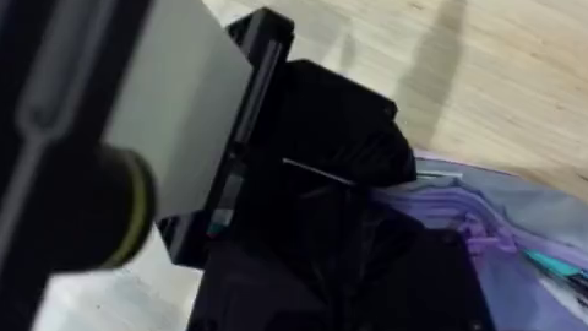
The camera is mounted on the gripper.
The bag at (573, 231) sits 197mm from the camera.
The spot at (283, 30) sits 196mm from the camera.
The spot at (239, 319) sits 107mm from the camera.
